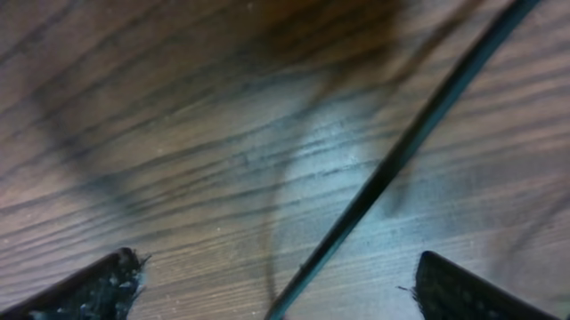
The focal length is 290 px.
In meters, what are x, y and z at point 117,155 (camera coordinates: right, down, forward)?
(-0.051, -0.001, 0.089)

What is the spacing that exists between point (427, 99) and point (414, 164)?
2.3 cm

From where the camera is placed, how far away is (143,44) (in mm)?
69

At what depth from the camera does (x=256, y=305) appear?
14.9cm

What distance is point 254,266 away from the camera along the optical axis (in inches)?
5.01

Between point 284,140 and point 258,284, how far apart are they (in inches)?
3.29

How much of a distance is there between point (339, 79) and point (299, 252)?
7.6 cm

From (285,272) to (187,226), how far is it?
5.0cm

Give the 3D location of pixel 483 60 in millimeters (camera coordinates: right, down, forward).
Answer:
(49, -24, 71)

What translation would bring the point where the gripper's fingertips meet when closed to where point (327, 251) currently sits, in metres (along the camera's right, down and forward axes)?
(0.019, 0.004, 0.025)

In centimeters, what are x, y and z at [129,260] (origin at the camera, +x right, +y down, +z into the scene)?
(-4.6, 3.1, 8.7)

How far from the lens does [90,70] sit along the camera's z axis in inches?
2.87

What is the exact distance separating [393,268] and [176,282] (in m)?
0.100

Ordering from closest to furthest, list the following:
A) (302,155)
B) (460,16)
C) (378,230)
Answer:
(460,16), (302,155), (378,230)

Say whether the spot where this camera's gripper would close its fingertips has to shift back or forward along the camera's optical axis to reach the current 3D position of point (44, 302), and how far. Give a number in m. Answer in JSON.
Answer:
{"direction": "back", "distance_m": 0.036}

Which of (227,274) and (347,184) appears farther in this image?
(227,274)

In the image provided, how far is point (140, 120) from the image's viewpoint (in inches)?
3.22

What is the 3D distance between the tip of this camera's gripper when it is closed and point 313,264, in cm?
3.6

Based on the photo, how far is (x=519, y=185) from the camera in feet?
0.322

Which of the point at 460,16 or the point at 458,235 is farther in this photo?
the point at 458,235

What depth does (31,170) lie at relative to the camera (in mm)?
93

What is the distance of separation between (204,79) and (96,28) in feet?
0.086

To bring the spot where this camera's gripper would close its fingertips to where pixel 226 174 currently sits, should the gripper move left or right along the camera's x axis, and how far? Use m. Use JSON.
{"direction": "left", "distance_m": 0.018}

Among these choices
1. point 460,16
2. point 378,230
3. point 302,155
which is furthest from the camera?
point 378,230

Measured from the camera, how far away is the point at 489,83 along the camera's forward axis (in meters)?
0.075

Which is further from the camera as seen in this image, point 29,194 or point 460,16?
point 29,194

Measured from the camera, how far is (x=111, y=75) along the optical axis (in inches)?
2.89
